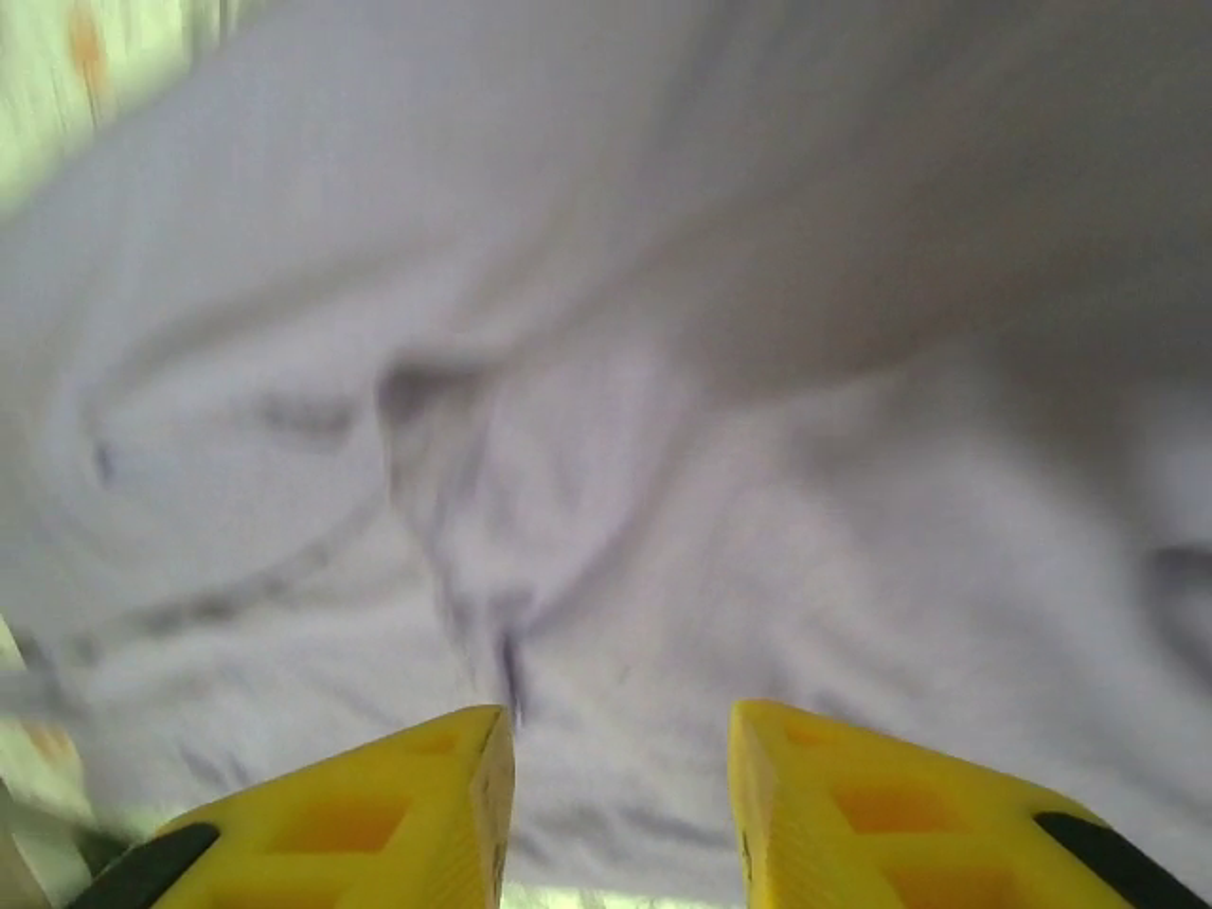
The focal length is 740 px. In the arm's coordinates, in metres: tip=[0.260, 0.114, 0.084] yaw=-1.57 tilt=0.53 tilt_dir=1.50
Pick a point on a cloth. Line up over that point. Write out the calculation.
Cloth: pixel (625, 368)
Where the gripper would land: (794, 503)
Error right in the image ~ -0.038 m
Error up in the image ~ 0.024 m
Image right, in the arm's axes = (cos(yaw), sin(yaw)) = (cos(-1.57), sin(-1.57)) = (0.001, -1.000)
Image up, in the arm's axes = (-sin(yaw), cos(yaw)) = (1.000, 0.001)
Move = error right * image right + error up * image up = -0.038 * (0.001, -1.000) + 0.024 * (1.000, 0.001) = (0.024, 0.038) m
New position = tip + move = (0.260, 0.114) + (0.024, 0.038) = (0.284, 0.152) m
Length of the move = sqrt(0.024**2 + 0.038**2) = 0.045 m
Already lined up (within 0.02 m)? 0.045 >= 0.02, so no
